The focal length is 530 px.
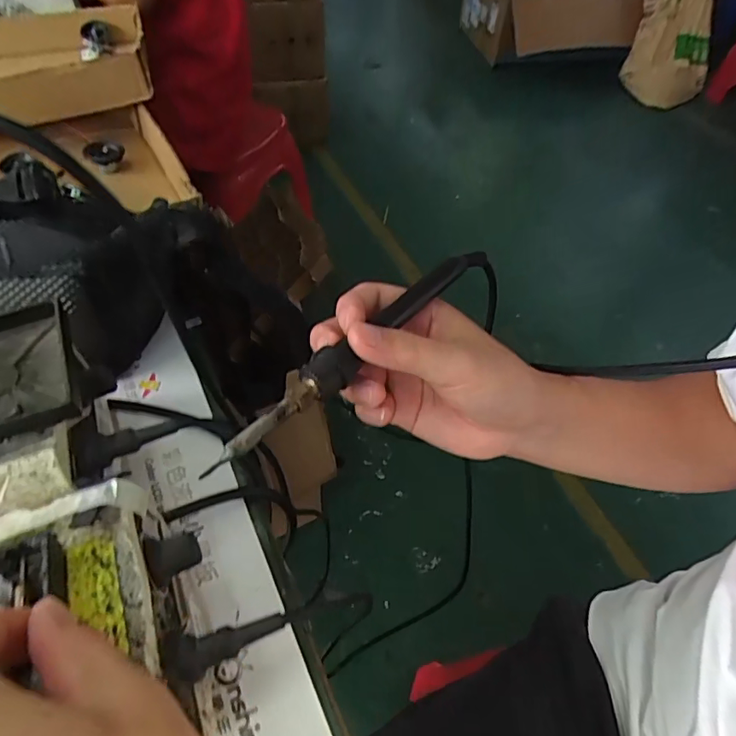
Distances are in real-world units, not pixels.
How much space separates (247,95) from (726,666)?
1.144 m

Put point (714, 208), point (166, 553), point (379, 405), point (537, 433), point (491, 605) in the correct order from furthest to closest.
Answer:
point (714, 208) > point (491, 605) > point (537, 433) > point (379, 405) > point (166, 553)

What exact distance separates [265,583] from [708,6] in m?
2.294

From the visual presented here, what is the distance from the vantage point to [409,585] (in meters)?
1.011

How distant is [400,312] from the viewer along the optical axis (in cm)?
29.9

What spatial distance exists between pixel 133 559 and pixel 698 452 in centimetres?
35.3

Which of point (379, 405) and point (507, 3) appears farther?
point (507, 3)

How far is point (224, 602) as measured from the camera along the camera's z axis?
274 mm

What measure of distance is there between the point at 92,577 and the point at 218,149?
98.9cm

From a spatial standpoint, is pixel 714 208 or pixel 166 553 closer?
pixel 166 553

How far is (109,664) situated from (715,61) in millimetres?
2483

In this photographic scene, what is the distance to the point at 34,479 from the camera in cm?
22.7

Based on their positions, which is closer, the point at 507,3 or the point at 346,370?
the point at 346,370

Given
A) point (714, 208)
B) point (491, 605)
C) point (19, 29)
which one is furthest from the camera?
point (714, 208)

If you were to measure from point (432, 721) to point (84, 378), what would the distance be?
0.342 meters

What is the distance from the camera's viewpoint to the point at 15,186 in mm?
346

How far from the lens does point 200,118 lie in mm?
968

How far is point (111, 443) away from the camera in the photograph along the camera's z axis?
0.272m

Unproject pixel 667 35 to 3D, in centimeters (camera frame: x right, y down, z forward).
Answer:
(100.3, -110.6, 189.9)

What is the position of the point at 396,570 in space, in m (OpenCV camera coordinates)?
(0.056, 0.406, 1.024)

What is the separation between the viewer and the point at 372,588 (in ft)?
3.287

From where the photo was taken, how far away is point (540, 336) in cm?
149.5

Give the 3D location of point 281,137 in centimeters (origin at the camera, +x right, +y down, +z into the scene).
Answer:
(-19.4, -50.5, 121.1)
